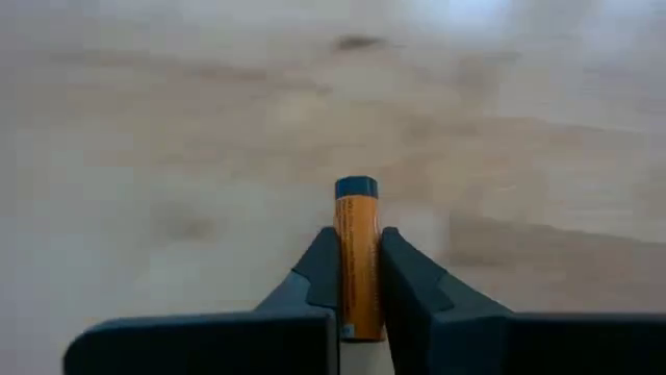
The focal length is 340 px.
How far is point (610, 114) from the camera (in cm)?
14.1
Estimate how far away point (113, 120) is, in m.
0.135
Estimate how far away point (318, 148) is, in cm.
13.3
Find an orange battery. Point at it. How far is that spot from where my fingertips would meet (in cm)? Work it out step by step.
Where the fingertips would meet: pixel (364, 246), depth ≈ 10.9 cm
Orange battery: pixel (357, 225), depth ≈ 9.8 cm
Forward = object depth - fingertip depth = 9.8 - 10.9 = -1.1 cm
Right of the fingertips ≈ -0.3 cm
Down from the fingertips ≈ -0.8 cm
Distance = √(forward² + right² + down²) = √((-1.1)² + (-0.3)² + (-0.8)²) = 1.4 cm
